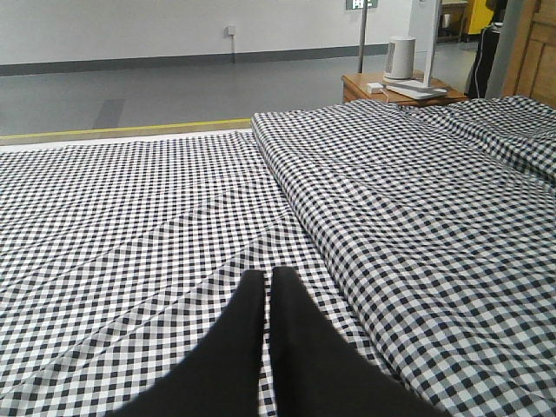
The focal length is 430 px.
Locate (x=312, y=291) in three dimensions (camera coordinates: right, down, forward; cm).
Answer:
(7.4, 18.1, 76.1)

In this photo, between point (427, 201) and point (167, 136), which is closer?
point (427, 201)

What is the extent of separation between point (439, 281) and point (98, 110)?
3302mm

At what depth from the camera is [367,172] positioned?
3.312 feet

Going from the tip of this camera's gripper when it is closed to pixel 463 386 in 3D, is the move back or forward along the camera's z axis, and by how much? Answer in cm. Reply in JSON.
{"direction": "forward", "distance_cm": 38.1}

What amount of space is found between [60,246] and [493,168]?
37.67 inches

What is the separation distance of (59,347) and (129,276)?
175 millimetres

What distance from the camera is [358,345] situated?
0.646m

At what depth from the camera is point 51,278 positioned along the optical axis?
807 mm

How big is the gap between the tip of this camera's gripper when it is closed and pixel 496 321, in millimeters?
570

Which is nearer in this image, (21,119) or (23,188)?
(23,188)

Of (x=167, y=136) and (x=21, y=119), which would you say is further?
(x=21, y=119)

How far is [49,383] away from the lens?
601 millimetres

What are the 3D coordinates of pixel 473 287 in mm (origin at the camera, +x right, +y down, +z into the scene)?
(294, 143, 630)

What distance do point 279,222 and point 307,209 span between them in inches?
3.06

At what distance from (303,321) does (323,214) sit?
78.0 centimetres

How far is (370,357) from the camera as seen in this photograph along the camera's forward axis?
2.043 feet

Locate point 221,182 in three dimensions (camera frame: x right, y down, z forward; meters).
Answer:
(-0.128, -0.019, 1.140)

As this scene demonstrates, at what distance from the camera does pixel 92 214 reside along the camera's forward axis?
1012 millimetres

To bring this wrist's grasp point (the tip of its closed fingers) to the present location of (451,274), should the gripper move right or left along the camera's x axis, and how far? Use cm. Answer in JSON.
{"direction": "right", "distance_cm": 27.3}

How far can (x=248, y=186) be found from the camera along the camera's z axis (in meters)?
1.115

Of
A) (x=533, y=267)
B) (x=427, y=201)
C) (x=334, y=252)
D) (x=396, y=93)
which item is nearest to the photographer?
(x=533, y=267)

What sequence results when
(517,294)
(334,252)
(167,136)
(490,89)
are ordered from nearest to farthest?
(517,294), (334,252), (167,136), (490,89)

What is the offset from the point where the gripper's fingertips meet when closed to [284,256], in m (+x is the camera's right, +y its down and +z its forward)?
(0.028, 0.104, 0.730)

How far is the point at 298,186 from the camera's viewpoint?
981 millimetres

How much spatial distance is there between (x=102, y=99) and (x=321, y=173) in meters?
3.190

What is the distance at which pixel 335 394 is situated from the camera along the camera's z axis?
6.3 centimetres
